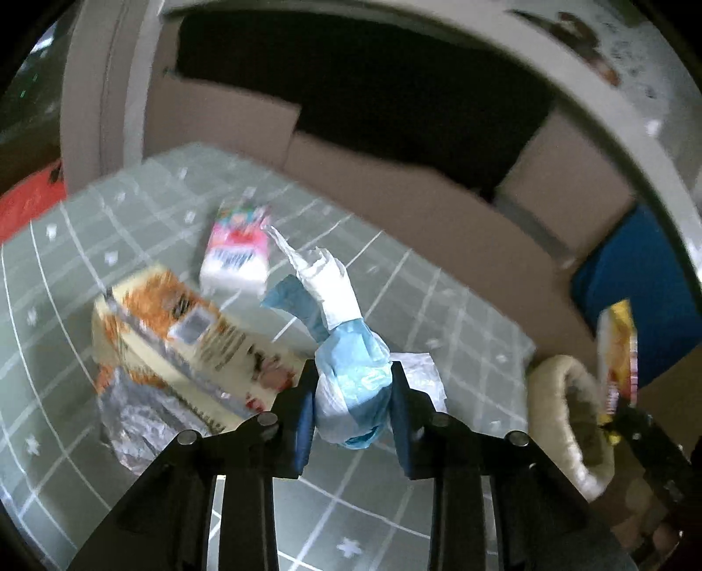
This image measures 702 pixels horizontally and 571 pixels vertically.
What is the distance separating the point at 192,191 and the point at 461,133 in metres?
0.32

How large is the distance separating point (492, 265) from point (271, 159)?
365mm

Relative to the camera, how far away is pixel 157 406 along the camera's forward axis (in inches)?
4.77

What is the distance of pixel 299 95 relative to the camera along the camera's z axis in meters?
0.29

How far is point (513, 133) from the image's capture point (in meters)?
0.22

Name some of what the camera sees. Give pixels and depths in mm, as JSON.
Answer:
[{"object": "table", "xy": [395, 518], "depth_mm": 129}]

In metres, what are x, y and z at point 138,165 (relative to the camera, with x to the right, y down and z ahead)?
(-0.300, -0.184, 0.256)

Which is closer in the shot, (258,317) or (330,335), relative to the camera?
(330,335)

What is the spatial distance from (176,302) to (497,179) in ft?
1.11

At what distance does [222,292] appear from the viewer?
0.20 metres

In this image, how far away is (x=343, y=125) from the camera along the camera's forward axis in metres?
0.30

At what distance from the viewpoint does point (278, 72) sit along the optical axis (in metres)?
0.28

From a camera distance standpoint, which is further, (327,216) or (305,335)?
(327,216)

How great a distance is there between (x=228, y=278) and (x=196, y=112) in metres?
0.44

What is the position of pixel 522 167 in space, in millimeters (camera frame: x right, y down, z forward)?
(201, -153, 246)

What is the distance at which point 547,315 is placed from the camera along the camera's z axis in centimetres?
32.4

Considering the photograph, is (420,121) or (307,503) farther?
(420,121)

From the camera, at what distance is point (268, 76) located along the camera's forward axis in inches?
11.26
